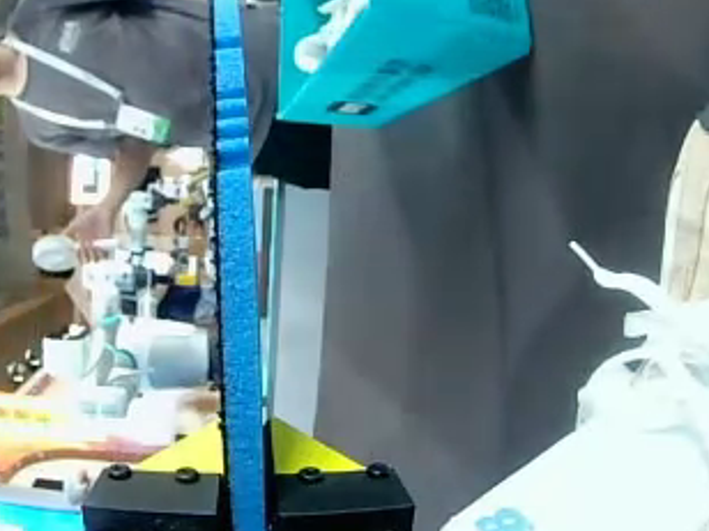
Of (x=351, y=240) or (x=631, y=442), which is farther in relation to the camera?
(x=351, y=240)

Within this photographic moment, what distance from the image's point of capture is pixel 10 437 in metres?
3.586

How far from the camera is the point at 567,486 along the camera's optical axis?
132 millimetres

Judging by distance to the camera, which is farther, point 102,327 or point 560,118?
point 102,327

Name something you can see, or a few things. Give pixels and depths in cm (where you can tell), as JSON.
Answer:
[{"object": "insole", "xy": [233, 276], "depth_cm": 7.8}, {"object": "shoe", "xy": [700, 394]}]

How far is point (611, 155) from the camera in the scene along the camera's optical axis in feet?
0.906

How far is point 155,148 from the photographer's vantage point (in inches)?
44.03

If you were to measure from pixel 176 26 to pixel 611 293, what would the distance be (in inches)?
40.71

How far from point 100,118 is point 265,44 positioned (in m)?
0.429

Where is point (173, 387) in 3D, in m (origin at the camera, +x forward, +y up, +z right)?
(1.945, -0.538, -0.762)

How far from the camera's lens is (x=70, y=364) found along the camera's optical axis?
5.811 feet

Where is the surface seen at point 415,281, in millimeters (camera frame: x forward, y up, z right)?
(558, -19, 71)

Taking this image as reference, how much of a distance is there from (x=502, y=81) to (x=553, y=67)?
0.220 ft

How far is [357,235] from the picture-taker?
29.47 inches

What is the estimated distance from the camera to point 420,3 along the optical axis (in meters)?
0.303

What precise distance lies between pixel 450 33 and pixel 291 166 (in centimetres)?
81.9

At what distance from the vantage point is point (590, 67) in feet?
0.933

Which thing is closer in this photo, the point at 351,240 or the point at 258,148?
the point at 351,240
